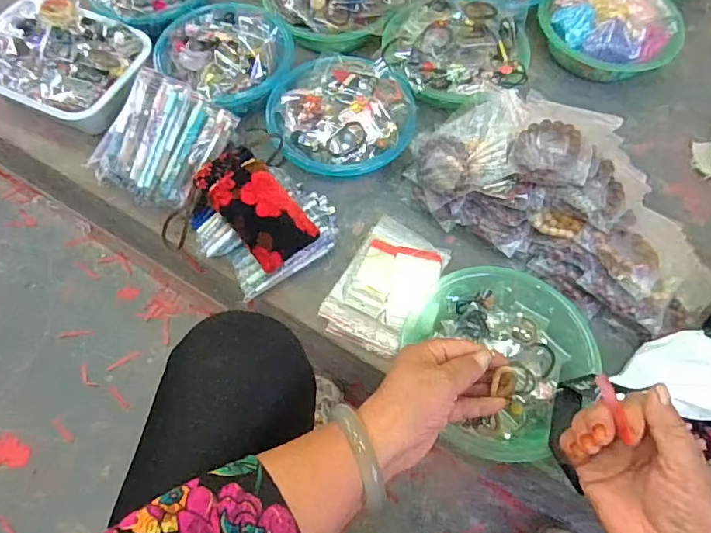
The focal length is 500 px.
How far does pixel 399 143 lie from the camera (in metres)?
0.766

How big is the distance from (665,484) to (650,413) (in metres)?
0.043

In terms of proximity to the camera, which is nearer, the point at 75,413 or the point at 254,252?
the point at 254,252

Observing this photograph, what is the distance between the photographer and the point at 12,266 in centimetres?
92.1

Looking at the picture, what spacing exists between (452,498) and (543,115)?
0.590m

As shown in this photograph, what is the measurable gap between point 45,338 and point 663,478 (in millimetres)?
936

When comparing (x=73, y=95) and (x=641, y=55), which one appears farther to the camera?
(x=641, y=55)

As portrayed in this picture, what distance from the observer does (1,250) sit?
937mm

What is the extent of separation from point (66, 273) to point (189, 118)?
43.8 cm

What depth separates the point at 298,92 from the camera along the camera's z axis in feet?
2.551

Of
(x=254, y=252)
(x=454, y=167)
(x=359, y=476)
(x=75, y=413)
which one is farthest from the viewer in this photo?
(x=75, y=413)

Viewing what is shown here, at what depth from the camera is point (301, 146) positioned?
744mm

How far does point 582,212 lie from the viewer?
2.203 feet

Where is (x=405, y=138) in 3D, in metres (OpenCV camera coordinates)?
(0.075, -0.195, 0.774)

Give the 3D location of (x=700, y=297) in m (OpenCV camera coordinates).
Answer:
(0.486, 0.045, 0.729)

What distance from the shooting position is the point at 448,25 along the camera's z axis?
0.834m

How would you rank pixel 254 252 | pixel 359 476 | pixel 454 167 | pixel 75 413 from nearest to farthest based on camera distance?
pixel 359 476, pixel 254 252, pixel 454 167, pixel 75 413

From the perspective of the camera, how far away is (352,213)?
2.548 feet

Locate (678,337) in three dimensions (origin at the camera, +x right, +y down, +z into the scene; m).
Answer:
(0.413, 0.093, 0.657)

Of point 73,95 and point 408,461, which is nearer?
point 408,461

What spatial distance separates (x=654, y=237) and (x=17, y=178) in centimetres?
114.6

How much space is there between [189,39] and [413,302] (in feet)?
1.829

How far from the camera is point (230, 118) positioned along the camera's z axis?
0.757m
